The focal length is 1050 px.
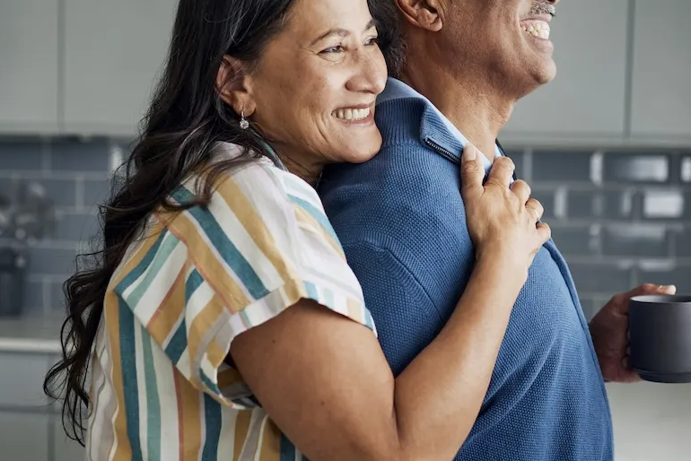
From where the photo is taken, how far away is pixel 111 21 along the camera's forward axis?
300cm

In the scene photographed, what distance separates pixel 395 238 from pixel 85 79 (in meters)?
2.24

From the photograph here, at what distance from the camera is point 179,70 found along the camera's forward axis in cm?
106

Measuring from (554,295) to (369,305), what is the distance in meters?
0.24

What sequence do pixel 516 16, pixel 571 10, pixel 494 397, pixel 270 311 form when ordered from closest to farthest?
pixel 270 311 < pixel 494 397 < pixel 516 16 < pixel 571 10

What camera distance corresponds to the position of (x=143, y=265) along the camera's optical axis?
93cm

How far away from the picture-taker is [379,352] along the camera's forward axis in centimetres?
88

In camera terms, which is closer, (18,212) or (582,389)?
(582,389)

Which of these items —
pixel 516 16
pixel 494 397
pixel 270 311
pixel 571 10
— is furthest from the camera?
pixel 571 10

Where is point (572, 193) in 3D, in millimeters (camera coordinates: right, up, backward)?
(682, 112, -3134)

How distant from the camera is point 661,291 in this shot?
4.47 ft

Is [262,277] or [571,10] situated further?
[571,10]

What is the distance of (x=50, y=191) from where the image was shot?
3.41m

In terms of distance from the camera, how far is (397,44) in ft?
4.19

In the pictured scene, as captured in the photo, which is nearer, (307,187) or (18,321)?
(307,187)

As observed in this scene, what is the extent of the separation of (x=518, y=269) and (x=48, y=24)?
2364 mm

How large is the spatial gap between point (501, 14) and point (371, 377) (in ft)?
1.78

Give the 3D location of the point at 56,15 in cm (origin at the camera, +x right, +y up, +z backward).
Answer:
(-81, 60, -302)

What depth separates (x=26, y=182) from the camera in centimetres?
340

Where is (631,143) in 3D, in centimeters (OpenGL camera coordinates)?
(78, 24, -284)

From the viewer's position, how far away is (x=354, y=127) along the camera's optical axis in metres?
1.06

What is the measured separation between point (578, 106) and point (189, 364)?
2.14m

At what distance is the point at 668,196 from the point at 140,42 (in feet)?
5.23
